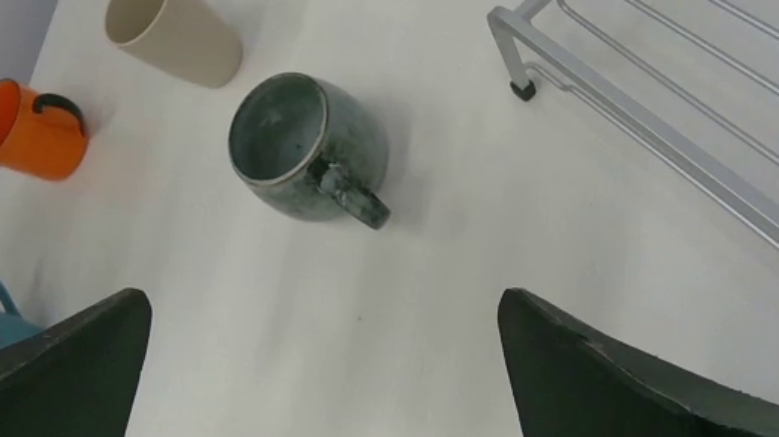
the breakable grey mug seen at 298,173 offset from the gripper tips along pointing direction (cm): 18.0
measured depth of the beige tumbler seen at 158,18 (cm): 45.9
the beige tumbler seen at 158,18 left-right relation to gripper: left
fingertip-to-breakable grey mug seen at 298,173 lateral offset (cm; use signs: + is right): -2.0
